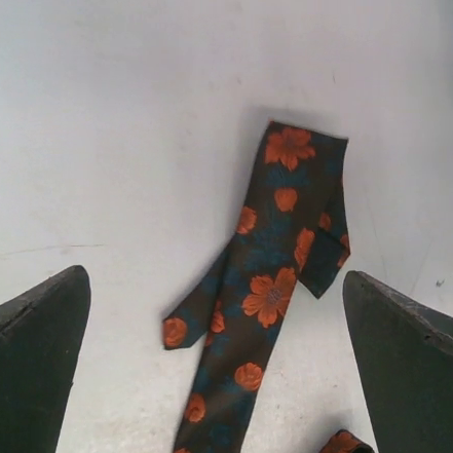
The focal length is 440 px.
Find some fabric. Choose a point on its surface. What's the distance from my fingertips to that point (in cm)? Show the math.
Where the fingertips would meet: at (212, 281), depth ≈ 14.9 cm
Fabric: at (288, 248), depth ≈ 36.9 cm
Ahead = object depth - fingertip depth = 36.9 - 14.9 = 22.0 cm
Right of the fingertips ≈ 5.9 cm
Down from the fingertips ≈ -0.2 cm
Distance = √(ahead² + right² + down²) = √(22.0² + 5.9² + (-0.2)²) = 22.8 cm
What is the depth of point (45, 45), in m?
0.350
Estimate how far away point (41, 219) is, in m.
0.336
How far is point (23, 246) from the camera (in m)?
0.330
